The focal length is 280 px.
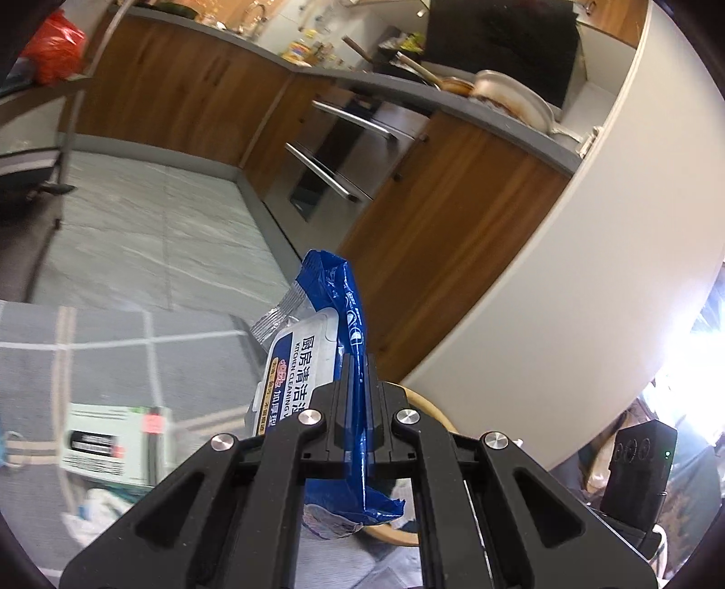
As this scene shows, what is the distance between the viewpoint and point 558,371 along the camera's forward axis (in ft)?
1.097

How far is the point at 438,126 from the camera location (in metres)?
0.600

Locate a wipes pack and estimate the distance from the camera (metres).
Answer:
(317, 345), 0.141 metres

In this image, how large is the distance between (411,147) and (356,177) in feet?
0.647

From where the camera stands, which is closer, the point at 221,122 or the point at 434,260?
the point at 434,260

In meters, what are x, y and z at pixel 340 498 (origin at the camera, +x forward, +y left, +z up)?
(0.091, 0.007, -0.081)

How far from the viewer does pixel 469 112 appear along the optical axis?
0.519 m

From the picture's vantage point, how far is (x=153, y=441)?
6.00 inches

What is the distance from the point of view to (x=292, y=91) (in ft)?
3.694

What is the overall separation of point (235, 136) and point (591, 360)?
172.9 cm

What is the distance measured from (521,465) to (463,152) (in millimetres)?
668

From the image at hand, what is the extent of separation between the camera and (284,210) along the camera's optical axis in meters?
1.042

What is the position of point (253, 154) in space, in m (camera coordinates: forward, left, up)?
(1.324, 0.585, 0.795)

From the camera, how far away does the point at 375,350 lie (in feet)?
2.314

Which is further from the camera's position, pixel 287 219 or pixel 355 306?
pixel 287 219

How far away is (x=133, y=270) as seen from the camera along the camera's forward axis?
0.584 metres

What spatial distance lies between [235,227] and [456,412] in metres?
1.072

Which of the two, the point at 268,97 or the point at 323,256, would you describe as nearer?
the point at 323,256
